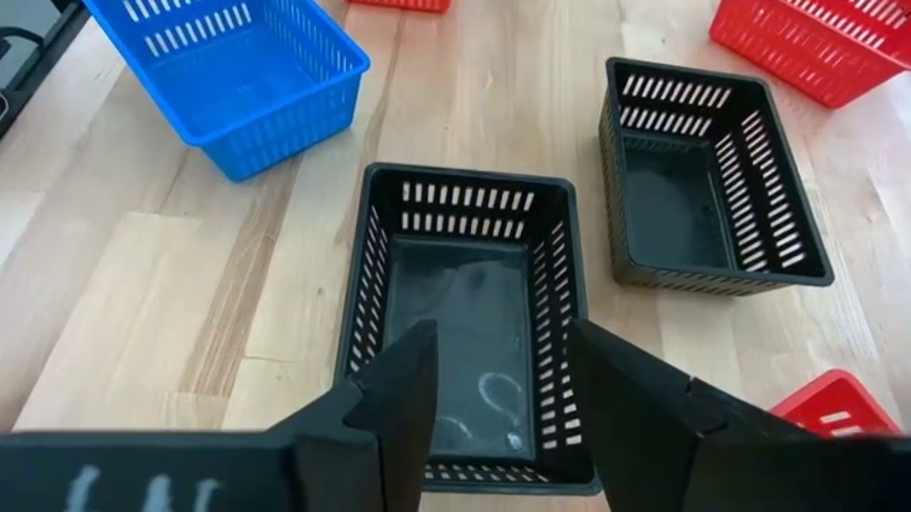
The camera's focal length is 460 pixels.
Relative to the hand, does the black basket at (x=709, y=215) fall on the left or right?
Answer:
right
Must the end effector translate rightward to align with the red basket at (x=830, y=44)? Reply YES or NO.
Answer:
YES
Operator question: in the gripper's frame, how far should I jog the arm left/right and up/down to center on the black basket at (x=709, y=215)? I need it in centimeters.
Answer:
right: 15.9cm; down: 2.6cm
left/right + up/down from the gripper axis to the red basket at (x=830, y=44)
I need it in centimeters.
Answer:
right: 26.9cm; up: 8.6cm
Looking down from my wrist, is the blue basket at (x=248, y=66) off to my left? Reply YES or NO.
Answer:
YES
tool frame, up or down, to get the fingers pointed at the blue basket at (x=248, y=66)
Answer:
up
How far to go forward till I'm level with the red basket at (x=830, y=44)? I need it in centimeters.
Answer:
28.5cm
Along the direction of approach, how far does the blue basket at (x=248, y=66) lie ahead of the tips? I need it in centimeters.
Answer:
26.2cm
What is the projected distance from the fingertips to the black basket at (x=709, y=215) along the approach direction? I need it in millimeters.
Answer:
206mm
